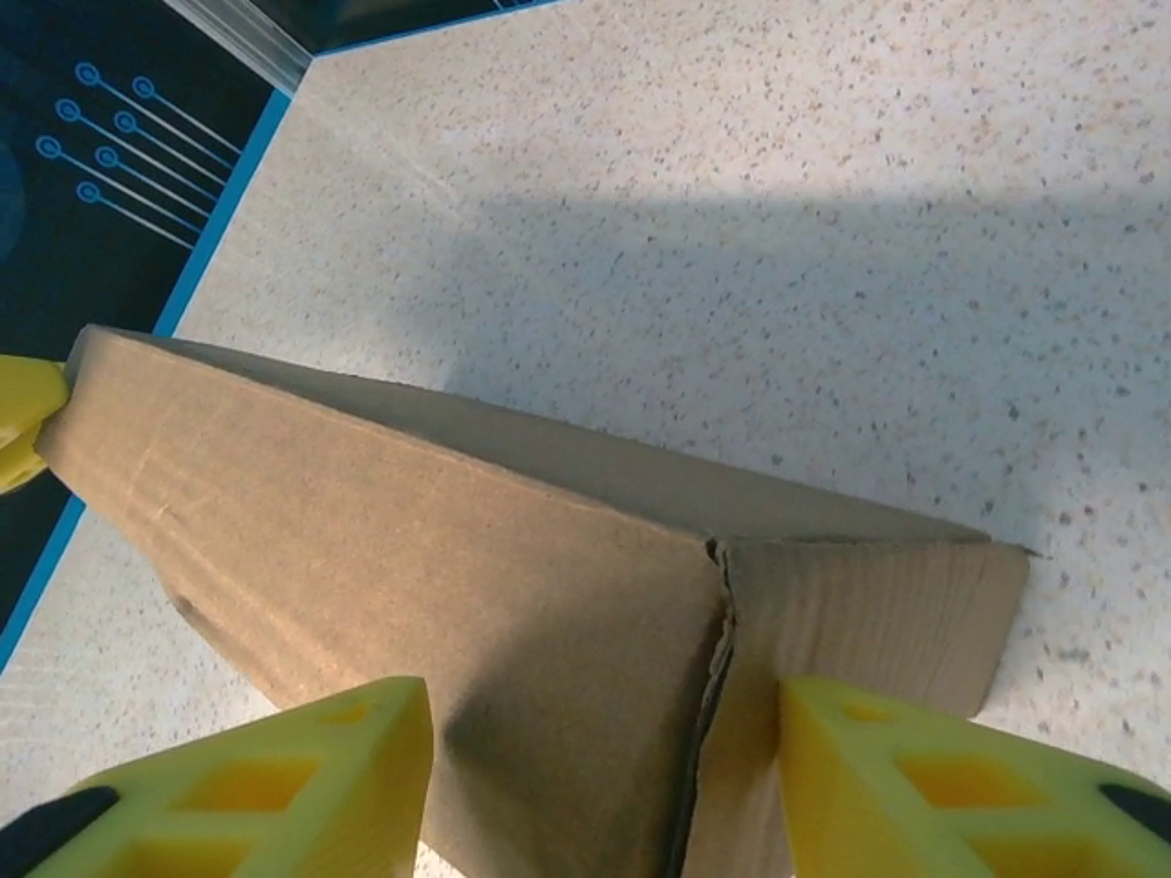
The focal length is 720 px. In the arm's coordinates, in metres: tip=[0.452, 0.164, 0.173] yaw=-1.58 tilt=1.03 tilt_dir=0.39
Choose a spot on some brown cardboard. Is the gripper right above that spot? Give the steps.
Brown cardboard: at (599, 599)
Where the gripper would land: (598, 712)
Gap right in the image ≈ 0.003 m
Gap up in the image ≈ 0.014 m
Image right, in the arm's axes = (cos(yaw), sin(yaw)) = (cos(-1.58), sin(-1.58)) = (-0.009, -1.000)
Image up, in the arm's axes = (-sin(yaw), cos(yaw)) = (1.000, -0.009)
Move = gap right × image right + gap up × image up = 0.003 × (-0.009, -1.000) + 0.014 × (1.000, -0.009) = (0.014, -0.003) m
Goal = tip + move = (0.452, 0.164) + (0.014, -0.003) = (0.466, 0.161) m
Length of the move = √(0.014² + (-0.003)²) = 0.014 m
Lined up (within 0.02 m)? 0.014 < 0.02, so yes
